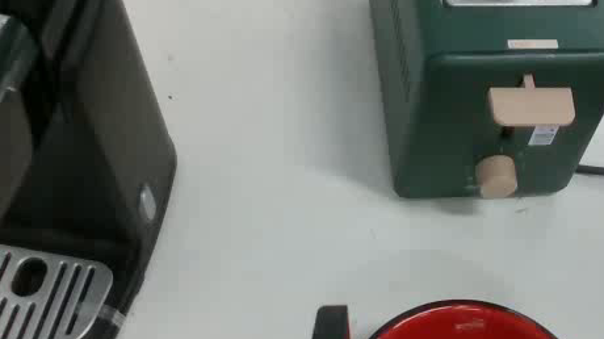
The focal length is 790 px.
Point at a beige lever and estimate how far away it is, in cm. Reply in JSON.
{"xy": [529, 107], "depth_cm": 46.6}
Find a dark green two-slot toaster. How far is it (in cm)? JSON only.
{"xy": [500, 78], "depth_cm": 47.1}
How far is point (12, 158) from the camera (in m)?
0.356
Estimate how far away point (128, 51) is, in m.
0.453
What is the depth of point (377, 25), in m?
0.641
